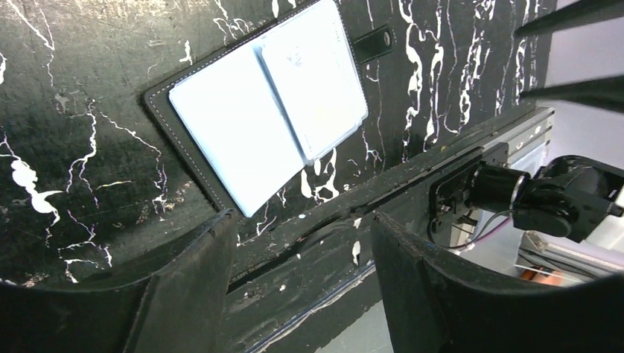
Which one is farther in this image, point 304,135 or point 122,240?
point 304,135

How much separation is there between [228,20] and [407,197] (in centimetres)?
26.6

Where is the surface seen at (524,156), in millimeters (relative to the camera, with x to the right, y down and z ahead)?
(371, -34, 562)

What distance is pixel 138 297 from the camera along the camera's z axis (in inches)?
2.53

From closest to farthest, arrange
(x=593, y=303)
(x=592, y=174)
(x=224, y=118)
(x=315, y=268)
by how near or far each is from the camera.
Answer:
(x=593, y=303) → (x=224, y=118) → (x=315, y=268) → (x=592, y=174)

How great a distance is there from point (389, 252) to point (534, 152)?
607 millimetres

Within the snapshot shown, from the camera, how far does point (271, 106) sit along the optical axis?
216mm

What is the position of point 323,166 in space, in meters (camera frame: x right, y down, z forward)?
(0.010, -0.008, 0.271)

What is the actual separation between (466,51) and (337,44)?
21.4 cm

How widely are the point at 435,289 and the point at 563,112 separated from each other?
2.230ft

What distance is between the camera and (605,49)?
1.668 ft

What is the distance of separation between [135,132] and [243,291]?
0.14m

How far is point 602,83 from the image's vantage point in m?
0.20

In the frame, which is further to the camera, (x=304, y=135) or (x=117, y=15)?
(x=304, y=135)

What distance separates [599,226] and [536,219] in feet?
0.17

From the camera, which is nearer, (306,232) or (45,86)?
(45,86)

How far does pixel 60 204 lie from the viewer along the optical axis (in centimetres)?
16.1

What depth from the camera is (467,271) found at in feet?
0.26

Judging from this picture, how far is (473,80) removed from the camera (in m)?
0.40

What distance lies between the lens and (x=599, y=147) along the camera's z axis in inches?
22.16

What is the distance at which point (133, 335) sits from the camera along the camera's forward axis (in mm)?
63

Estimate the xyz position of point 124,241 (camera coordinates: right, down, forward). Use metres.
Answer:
(-0.109, 0.038, 0.185)

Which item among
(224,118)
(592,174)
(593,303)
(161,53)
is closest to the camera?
(593,303)
